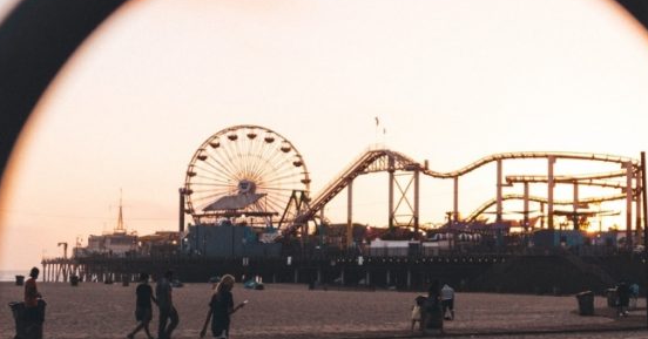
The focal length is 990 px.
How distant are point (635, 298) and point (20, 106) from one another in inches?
1486

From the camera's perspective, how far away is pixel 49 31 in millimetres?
2320

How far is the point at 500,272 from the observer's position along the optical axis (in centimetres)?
6273

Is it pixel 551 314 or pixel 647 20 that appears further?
pixel 551 314

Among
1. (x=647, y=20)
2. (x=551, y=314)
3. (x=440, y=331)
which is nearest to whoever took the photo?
(x=647, y=20)

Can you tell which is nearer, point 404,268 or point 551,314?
point 551,314

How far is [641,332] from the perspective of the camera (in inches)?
858

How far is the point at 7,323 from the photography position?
25.9 m

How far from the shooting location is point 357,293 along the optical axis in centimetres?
5795

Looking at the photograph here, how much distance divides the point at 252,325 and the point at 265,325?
354mm

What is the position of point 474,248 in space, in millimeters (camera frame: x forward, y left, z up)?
(77260, -11921, -6214)

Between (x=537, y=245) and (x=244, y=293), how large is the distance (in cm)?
2474

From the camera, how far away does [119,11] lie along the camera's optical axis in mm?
2404

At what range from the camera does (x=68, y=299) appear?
1781 inches

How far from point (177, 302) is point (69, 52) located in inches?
1632

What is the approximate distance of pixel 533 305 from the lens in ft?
124

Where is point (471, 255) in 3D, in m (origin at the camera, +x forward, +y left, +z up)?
(72.42, -10.91, -6.35)

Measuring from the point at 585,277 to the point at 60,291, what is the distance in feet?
104

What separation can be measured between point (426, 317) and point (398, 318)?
780 centimetres

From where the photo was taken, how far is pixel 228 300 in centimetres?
1186

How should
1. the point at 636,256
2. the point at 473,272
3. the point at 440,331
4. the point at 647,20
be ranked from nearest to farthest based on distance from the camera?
1. the point at 647,20
2. the point at 440,331
3. the point at 636,256
4. the point at 473,272

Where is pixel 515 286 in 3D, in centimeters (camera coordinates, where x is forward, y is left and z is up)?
(5850, -1153, -705)

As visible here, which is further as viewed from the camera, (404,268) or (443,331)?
(404,268)
